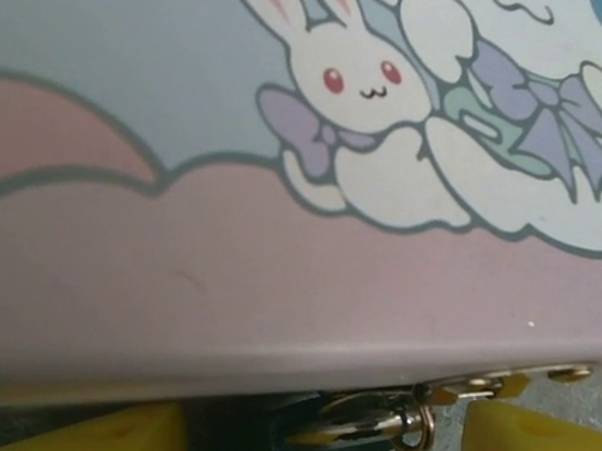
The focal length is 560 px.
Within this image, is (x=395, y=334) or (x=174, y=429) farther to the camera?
(x=174, y=429)

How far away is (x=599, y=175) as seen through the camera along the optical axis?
5.9 centimetres

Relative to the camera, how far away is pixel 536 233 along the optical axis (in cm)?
5.1

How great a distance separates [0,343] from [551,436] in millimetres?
72

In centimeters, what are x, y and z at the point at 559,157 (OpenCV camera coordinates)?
(2.7, -0.7, 5.7)

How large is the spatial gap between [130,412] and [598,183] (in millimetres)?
73

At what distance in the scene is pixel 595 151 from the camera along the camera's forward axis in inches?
2.37

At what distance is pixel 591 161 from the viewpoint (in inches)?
2.33

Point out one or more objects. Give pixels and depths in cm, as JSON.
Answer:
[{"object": "padlock", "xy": [327, 426], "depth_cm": 7.2}]

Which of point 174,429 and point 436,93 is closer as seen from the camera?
point 436,93

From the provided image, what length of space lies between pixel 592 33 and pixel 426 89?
3.4cm

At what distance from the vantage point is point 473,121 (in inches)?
2.07

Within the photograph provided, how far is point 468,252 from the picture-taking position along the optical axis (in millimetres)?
46

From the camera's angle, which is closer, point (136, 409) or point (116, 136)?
point (116, 136)

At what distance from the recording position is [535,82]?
0.06 metres

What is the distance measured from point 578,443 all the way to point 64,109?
0.245 ft

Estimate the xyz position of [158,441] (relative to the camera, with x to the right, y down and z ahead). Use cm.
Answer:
(-2.0, 3.1, 8.0)

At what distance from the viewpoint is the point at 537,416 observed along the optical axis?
83mm
